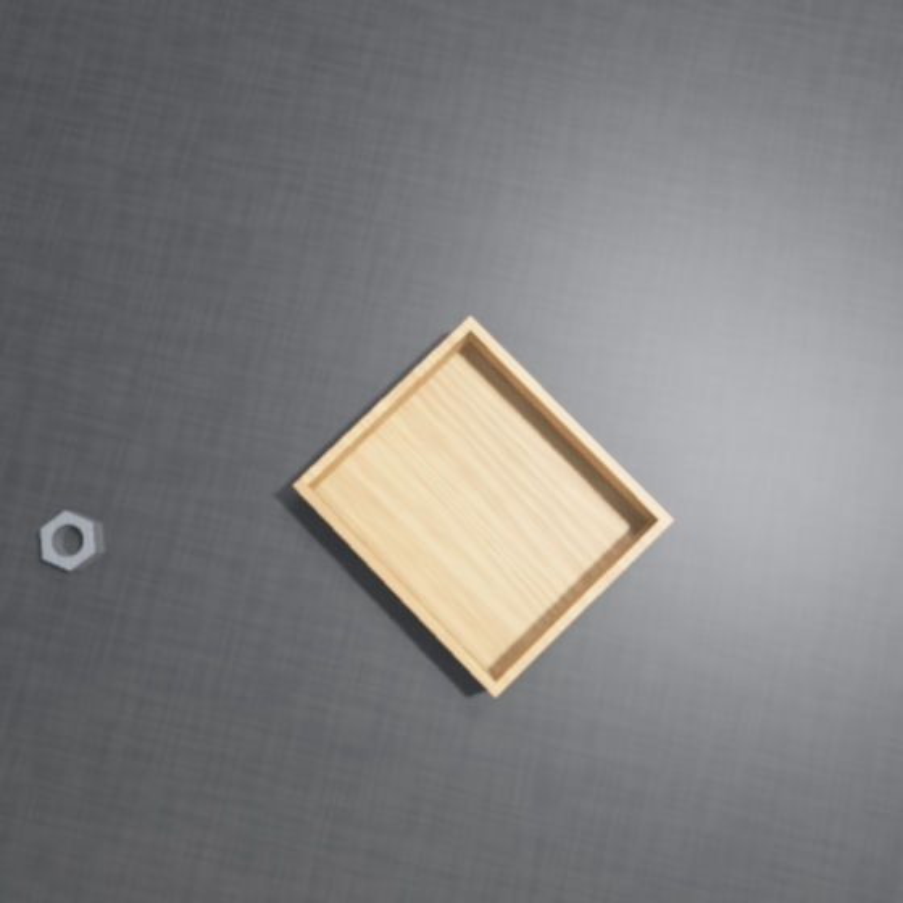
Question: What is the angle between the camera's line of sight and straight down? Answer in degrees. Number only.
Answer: 6

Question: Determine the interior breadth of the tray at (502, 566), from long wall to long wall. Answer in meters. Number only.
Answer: 0.137

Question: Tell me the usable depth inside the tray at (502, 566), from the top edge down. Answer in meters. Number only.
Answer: 0.032

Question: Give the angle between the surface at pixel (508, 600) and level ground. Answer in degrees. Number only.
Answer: 0

